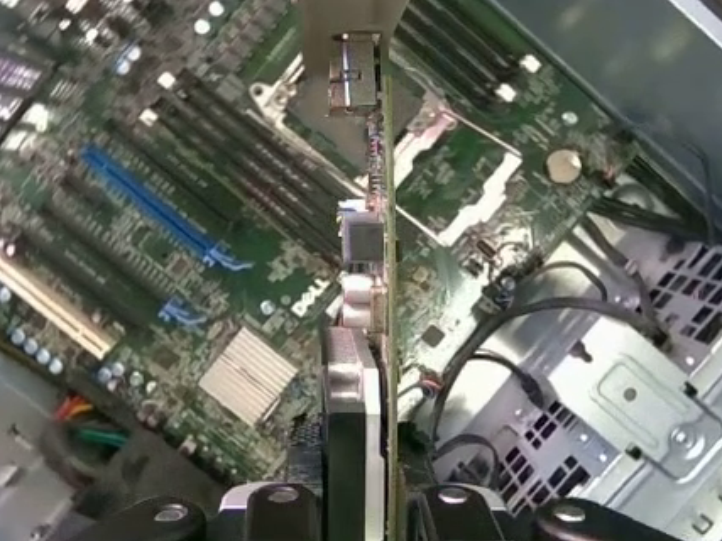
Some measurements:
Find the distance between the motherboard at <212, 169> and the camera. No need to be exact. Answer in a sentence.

Looking through the camera, the motherboard at <212, 169> is about 36 centimetres away.

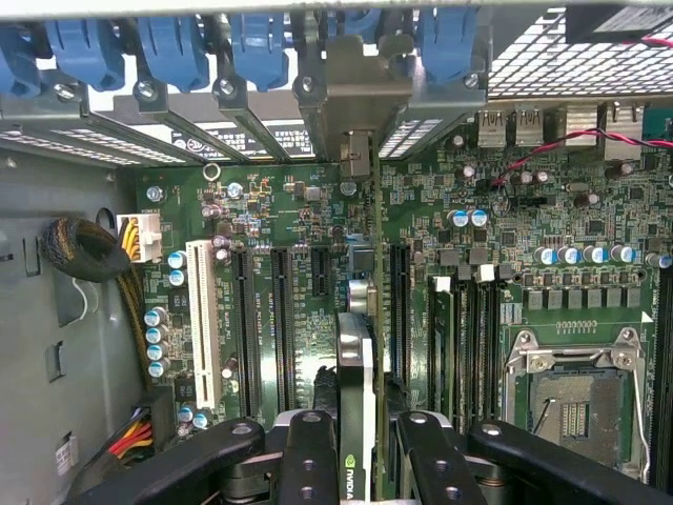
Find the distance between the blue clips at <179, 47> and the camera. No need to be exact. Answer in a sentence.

Looking through the camera, the blue clips at <179, 47> is about 9 centimetres away.

